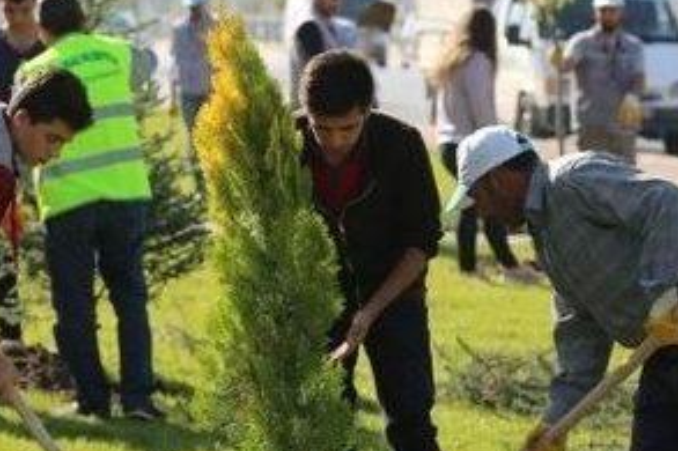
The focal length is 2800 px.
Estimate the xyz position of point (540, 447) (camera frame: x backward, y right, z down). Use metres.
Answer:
(-7.95, 0.57, 0.63)

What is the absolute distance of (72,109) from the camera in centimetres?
807

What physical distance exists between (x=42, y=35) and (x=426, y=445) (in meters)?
3.90

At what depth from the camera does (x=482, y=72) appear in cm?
1873

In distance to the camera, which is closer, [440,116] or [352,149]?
[352,149]

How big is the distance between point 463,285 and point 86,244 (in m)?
7.00

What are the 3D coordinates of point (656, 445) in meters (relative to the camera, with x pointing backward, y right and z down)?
(-8.09, 0.91, 0.63)

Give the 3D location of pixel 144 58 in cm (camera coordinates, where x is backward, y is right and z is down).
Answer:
(-1357, -94, -81)

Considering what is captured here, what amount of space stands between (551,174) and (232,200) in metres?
0.92

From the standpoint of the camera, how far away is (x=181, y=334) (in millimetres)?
14259

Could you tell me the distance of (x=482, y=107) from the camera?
61.5 ft

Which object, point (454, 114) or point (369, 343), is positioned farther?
point (454, 114)

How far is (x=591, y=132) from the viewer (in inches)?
781

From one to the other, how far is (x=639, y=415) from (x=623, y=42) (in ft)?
39.7

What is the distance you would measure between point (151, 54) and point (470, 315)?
3.85 m

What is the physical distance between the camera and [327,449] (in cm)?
820

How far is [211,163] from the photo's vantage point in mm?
8025

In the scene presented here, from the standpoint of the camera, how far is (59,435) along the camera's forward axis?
11879 millimetres

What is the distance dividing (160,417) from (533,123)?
22060 mm

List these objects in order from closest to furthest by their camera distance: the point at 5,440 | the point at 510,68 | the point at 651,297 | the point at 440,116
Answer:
1. the point at 651,297
2. the point at 5,440
3. the point at 440,116
4. the point at 510,68

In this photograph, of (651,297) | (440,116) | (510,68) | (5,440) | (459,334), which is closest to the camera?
(651,297)

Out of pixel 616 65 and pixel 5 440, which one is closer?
pixel 5 440

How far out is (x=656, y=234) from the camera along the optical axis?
7767 mm
